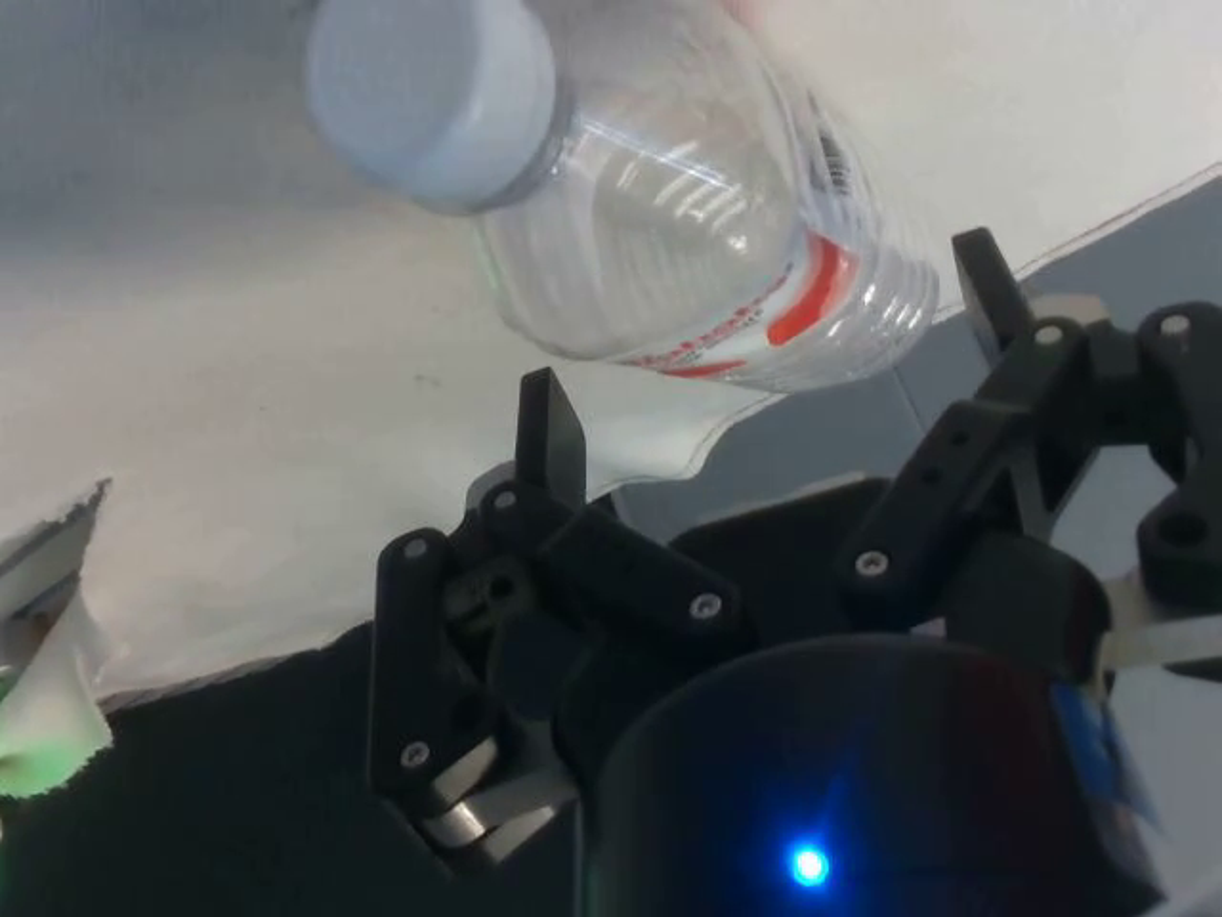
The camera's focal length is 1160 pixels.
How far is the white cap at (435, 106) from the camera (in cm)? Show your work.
Physical span ≈ 3.3 cm
Endpoints: (312, 106), (554, 106)
Span in the image = 554 - 312 = 242 px
Distance from the camera = focal length × physical span / span in the image = 1160 × 3.3 / 242 = 15.8 cm
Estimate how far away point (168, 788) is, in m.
0.90
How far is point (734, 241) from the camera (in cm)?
19.9
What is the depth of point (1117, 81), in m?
0.38
